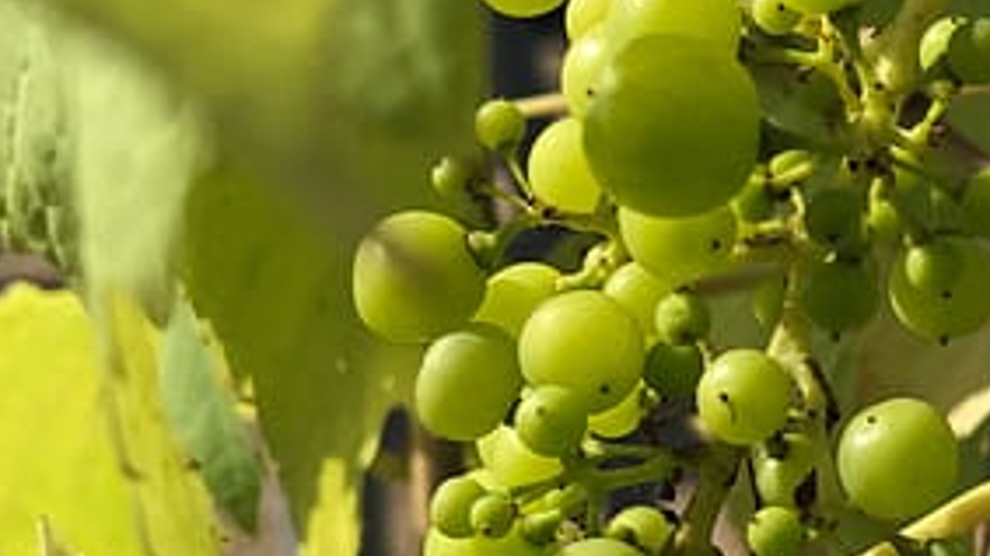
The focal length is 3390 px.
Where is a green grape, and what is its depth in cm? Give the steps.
Location: (673, 127)
Endpoints: (655, 36), (687, 215)
Size in the image = √((687 - 655)² + (215 - 36)²) = 182 px
Real size ≈ 1.4 cm
Depth = focal length × real size / size in the image = 3390 × 1.4 / 182 = 26.1 cm
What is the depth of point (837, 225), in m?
0.280
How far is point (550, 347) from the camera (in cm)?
28.0
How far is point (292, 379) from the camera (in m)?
0.321
